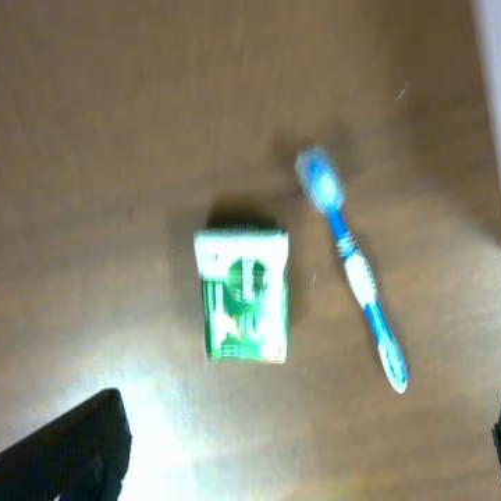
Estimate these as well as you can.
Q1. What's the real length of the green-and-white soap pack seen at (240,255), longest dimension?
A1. 0.087 meters.

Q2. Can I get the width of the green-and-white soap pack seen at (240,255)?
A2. 0.052 meters.

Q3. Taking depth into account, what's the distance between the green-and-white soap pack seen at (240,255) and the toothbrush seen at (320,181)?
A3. 0.066 meters.

